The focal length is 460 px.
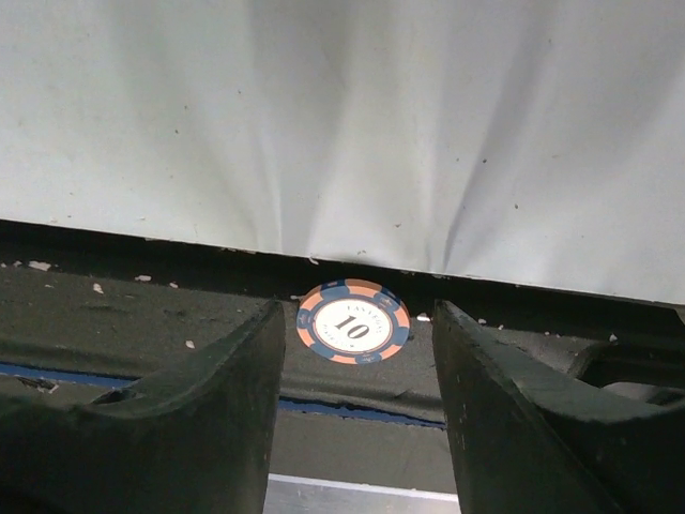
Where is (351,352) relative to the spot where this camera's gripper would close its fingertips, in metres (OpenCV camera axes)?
(-0.002, 0.018, 0.020)

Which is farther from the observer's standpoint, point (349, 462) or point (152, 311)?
point (349, 462)

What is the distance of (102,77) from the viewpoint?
12.2 cm

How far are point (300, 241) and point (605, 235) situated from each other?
0.094 metres

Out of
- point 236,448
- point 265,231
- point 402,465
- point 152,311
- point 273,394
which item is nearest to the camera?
point 236,448

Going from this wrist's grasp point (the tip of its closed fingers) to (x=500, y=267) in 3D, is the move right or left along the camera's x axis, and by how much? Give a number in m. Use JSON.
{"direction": "right", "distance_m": 0.046}

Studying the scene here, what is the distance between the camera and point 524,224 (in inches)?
5.37

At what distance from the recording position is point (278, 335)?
0.132 metres

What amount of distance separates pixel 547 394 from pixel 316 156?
3.39 inches

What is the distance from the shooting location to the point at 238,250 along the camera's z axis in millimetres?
156

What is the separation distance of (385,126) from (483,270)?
2.29 inches

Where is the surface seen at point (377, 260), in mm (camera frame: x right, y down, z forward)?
(11, 1, 151)

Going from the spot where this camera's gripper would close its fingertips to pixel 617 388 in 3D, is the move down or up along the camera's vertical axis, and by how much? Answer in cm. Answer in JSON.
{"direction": "down", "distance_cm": 3.1}

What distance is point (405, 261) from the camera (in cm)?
15.0

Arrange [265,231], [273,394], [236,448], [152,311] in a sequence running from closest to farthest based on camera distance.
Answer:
[236,448] < [273,394] < [265,231] < [152,311]

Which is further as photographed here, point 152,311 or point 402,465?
point 402,465

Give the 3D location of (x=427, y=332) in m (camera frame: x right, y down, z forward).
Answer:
(0.031, 0.027, 0.164)

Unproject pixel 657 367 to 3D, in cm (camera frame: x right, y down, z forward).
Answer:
(11.6, 4.1, 16.3)

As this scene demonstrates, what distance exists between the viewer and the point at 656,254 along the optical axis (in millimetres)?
138

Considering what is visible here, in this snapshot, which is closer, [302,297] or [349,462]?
[302,297]

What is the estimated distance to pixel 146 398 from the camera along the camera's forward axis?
0.240 ft

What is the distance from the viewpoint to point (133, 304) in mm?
171

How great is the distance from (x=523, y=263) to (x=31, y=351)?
0.196m

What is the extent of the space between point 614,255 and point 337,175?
90 millimetres

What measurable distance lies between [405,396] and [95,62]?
155 mm

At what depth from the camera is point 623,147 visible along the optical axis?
0.119 metres

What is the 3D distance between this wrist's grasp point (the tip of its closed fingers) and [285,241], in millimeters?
33
